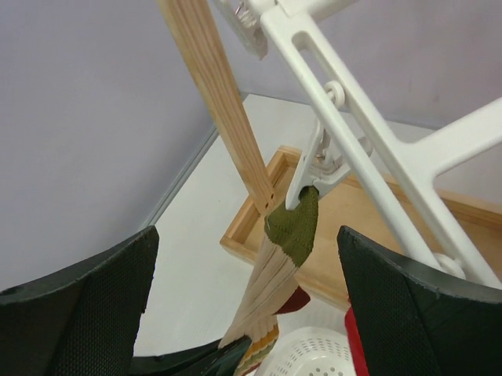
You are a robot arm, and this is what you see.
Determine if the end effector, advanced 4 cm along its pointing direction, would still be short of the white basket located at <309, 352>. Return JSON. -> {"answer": false}
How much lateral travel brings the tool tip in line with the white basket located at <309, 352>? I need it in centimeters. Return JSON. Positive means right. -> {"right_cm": 9.0}
